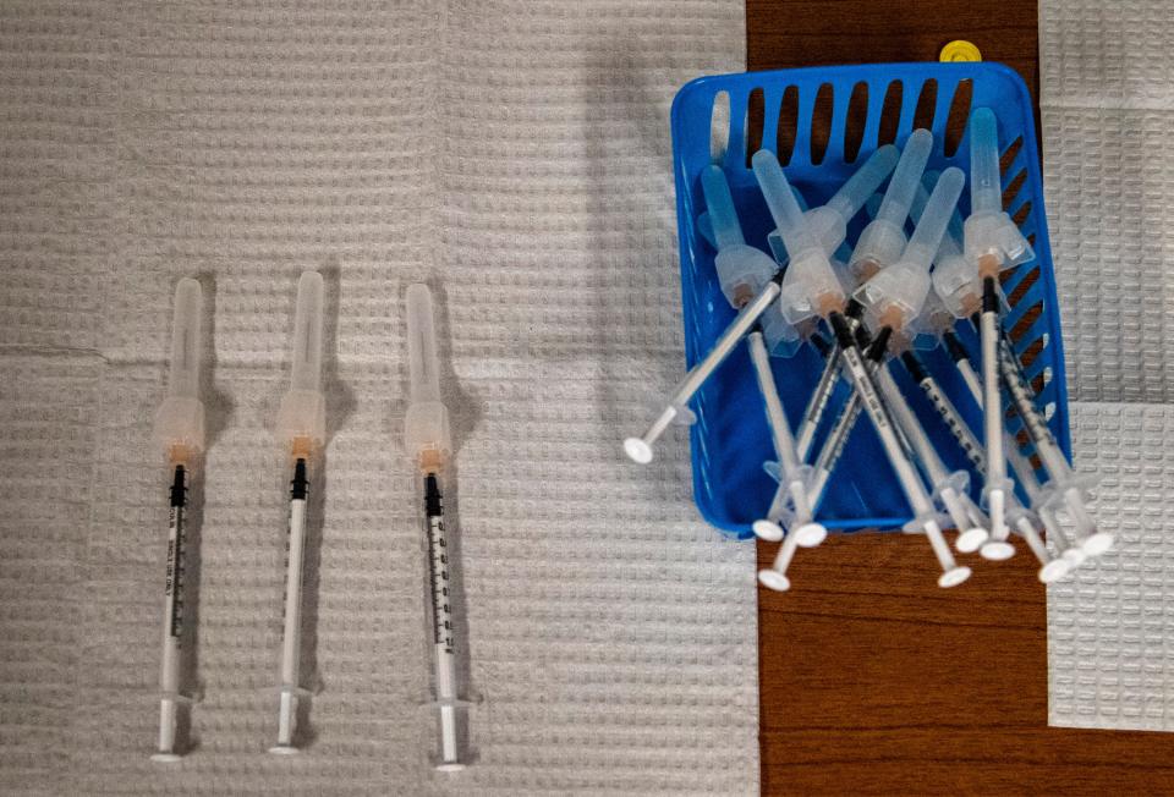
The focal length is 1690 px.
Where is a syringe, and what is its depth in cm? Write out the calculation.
Location: (433, 467)
Endpoints: (418, 287), (451, 768)
Size in the image = √((451 - 418)² + (768 - 287)²) = 482 px
Physical size ≈ 15.9 cm
Depth = focal length · physical size / size in the image = 1690 · 15.9 / 482 = 55.7 cm
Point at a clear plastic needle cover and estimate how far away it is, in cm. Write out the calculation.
Location: (426, 386)
Endpoints: (418, 284), (431, 470)
Size in the image = √((431 - 418)² + (470 - 284)²) = 186 px
Physical size ≈ 6.2 cm
Depth = focal length · physical size / size in the image = 1690 · 6.2 / 186 = 56.3 cm
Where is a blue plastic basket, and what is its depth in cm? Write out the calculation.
Location: (797, 375)
Endpoints: (742, 537), (882, 67)
Size in the image = √((882 - 742)² + (537 - 67)²) = 490 px
Physical size ≈ 16.1 cm
Depth = focal length · physical size / size in the image = 1690 · 16.1 / 490 = 55.5 cm
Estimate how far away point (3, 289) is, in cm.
57.9
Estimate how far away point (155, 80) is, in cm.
59.8
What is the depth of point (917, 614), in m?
0.556
